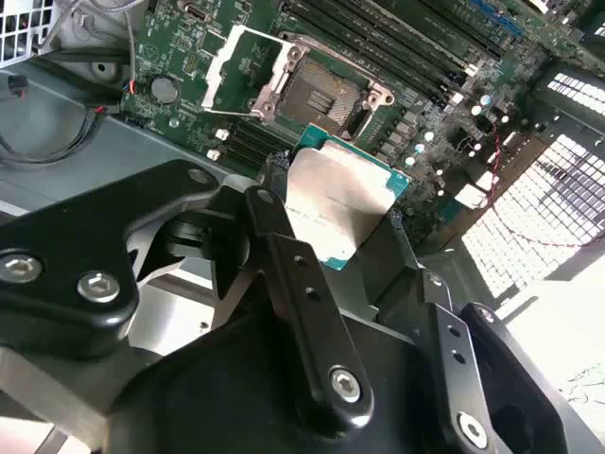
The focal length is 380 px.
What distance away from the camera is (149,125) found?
1.031ft

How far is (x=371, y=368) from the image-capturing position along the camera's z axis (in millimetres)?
79

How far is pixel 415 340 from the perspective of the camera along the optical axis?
0.317 feet

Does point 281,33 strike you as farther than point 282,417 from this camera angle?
Yes

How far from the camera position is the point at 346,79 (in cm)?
28.9

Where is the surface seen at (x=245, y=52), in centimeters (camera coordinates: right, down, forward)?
(-4.3, -13.0, 28.1)

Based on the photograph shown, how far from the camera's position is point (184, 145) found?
1.066 feet

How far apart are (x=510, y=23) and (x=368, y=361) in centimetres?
27.5

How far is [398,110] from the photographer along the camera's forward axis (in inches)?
11.94

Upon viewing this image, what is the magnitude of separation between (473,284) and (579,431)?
0.714ft

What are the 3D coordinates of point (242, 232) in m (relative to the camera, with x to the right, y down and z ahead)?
(-0.017, 0.002, 0.108)

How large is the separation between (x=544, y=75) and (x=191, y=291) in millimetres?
304

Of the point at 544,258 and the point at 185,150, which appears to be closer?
the point at 544,258

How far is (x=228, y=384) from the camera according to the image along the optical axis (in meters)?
0.06

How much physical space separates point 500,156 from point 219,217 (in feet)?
0.93

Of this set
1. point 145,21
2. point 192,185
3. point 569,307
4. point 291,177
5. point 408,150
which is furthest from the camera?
point 408,150

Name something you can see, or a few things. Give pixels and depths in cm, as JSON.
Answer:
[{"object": "cpu", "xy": [344, 195], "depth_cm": 15.2}]

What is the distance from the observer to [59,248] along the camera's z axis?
6.6 cm
